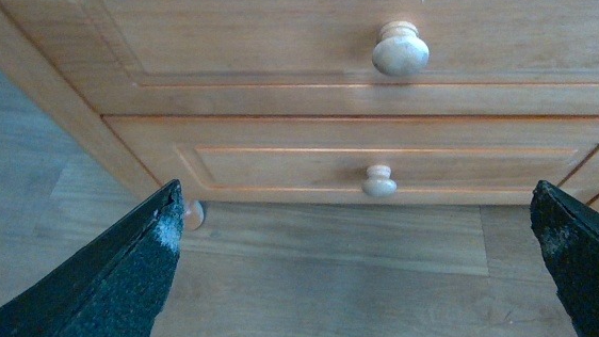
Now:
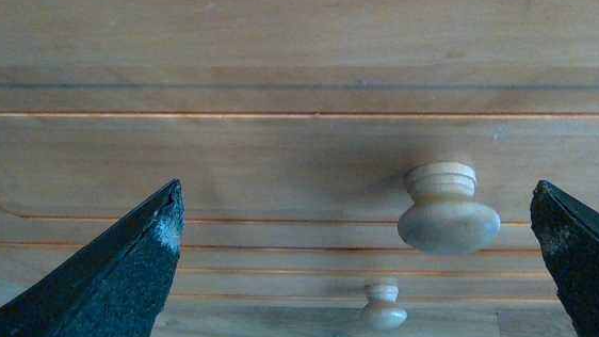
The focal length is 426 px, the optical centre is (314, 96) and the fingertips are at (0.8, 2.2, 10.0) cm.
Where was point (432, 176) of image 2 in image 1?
[392, 27]
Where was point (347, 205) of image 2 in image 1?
[346, 63]
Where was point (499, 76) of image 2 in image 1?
out of view
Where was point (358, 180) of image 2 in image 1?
[352, 36]
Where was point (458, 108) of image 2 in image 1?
out of view
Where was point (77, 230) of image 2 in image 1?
[172, 99]
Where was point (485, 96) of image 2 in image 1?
out of view
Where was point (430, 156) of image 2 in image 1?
[390, 14]
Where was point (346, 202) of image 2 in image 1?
[345, 60]
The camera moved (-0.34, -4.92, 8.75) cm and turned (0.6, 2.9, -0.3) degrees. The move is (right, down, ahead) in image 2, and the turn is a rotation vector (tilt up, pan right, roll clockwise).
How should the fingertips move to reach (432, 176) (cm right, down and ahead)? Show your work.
In image 1: (392, 27)
Lens distortion: small
With the camera's turn undone = (392, 27) rotated by (-0.6, -2.9, 0.3) degrees = (370, 32)
Shift in y = 32 - 176 = -144 px
Pixels from centre = 32 - 96 = -64 px
Depth = (focal length · move down - pixels from centre · move ahead) / shift = (426 · (-4.92) - (-64) · 8.75) / (-144) = (-2095.92 - (-560)) / (-144) = -1535.92 / (-144) = 10.7 cm
Right of the camera = (x - centre x) · depth / focal length = (432 - 314) · 10.7 / 426 = 3.0 cm
Down from the camera = (y - centre y) · depth / focal length = (176 - 96) · 10.7 / 426 = 2.0 cm
Offset = (right, down, depth) - fingertips = (3.0, 2.0, 10.7) - (0.8, 2.2, 10.0) = (2.2, -0.2, 0.7) cm
Between the fingers? maybe
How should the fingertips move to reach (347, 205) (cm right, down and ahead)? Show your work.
In image 1: (346, 63)
Lens distortion: small
With the camera's turn undone = (346, 63) rotated by (-0.6, -2.9, 0.3) degrees = (325, 68)
Shift in y = 68 - 205 = -137 px
Pixels from centre = 68 - 96 = -28 px
Depth = (focal length · move down - pixels from centre · move ahead) / shift = (426 · (-4.92) - (-28) · 8.75) / (-137) = (-2095.92 - (-245)) / (-137) = -1850.92 / (-137) = 13.5 cm
Right of the camera = (x - centre x) · depth / focal length = (347 - 314) · 13.5 / 426 = 1.0 cm
Down from the camera = (y - centre y) · depth / focal length = (205 - 96) · 13.5 / 426 = 3.5 cm
Offset = (right, down, depth) - fingertips = (1.0, 3.5, 13.5) - (0.8, 2.2, 10.0) = (0.2, 1.3, 3.5) cm
Between the fingers? no
